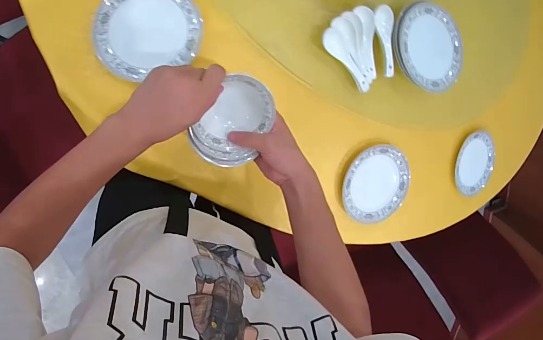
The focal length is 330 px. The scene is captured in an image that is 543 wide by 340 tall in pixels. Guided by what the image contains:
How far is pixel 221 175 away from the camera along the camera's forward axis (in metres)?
0.603

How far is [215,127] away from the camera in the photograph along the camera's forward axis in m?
0.440

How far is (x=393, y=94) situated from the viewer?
0.663 meters

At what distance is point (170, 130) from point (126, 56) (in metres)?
0.221

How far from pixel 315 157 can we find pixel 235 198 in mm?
178

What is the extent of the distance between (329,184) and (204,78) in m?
0.385

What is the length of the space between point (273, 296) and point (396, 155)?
473 mm

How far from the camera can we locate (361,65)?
0.579 metres

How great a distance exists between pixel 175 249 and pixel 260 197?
12.48 inches

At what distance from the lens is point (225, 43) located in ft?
1.821

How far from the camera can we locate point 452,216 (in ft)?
2.688

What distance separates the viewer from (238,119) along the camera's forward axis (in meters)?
0.446

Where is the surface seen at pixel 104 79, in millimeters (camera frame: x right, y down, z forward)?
(-259, -157, 480)

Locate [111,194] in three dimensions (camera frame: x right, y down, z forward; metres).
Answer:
(-0.331, 0.047, 0.636)

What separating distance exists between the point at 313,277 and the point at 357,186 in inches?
12.13

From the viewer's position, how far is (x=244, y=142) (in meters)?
0.454

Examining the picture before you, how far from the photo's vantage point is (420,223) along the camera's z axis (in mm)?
787

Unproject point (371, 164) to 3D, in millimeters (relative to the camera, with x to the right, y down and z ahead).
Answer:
(210, -17, 674)
